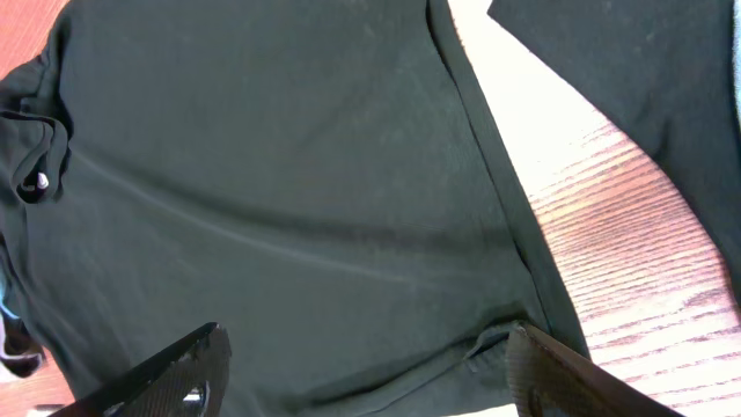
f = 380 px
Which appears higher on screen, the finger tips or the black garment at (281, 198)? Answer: the black garment at (281, 198)
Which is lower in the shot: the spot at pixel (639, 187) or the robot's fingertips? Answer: the robot's fingertips
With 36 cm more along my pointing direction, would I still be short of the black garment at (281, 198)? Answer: nope
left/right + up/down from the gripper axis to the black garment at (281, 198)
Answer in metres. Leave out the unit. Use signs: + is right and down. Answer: -0.065, 0.040
